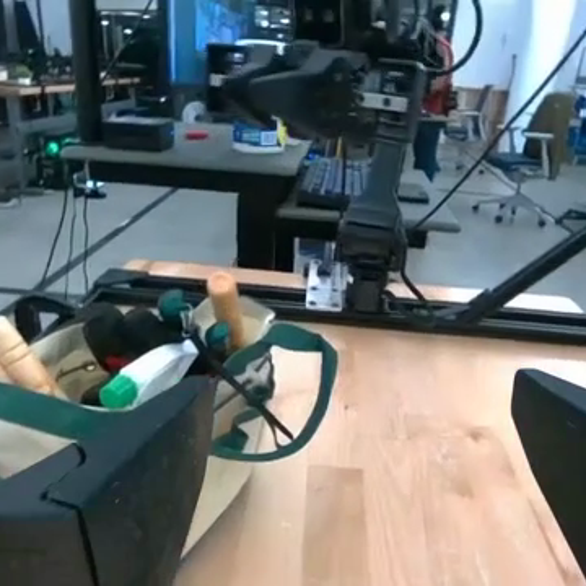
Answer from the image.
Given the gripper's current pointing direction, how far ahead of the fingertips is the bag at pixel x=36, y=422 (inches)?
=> 5.4 in
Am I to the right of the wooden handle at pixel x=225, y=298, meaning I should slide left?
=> yep
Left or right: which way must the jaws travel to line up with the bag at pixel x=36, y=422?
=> left
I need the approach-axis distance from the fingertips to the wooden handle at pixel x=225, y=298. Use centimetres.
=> 19.0 cm
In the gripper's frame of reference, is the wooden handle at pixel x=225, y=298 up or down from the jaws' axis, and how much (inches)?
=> down: 1.9 in
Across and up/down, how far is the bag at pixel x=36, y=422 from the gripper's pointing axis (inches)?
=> left: 6.0 in, down: 3.8 in
